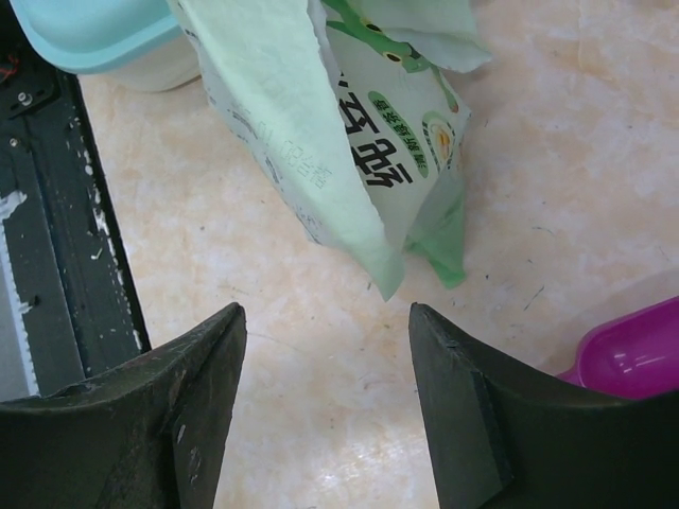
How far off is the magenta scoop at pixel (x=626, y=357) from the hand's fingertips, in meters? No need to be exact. 0.25
